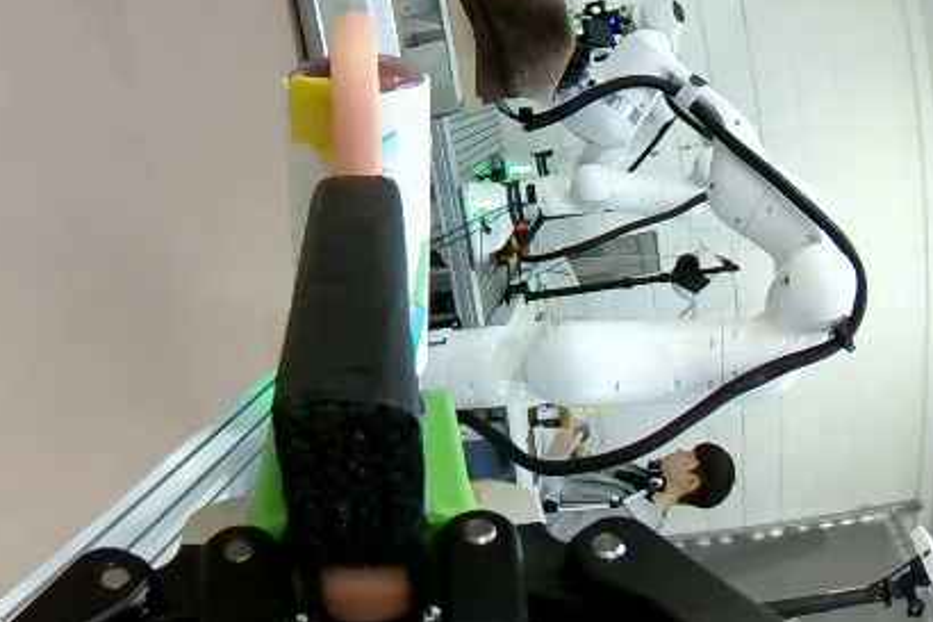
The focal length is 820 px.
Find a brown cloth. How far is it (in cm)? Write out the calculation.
Pixel: (515, 5)
Opposite edges: (477, 43), (570, 25)
Apparent size = √((570 − 477)² + (43 − 25)²) = 95 px
Actual size ≈ 10.6 cm
Depth = focal length × actual size ÷ apparent size = 820 × 10.6 ÷ 95 = 91.5 cm
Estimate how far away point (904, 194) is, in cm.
331.4
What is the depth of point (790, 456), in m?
3.82
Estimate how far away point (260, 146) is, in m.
0.71
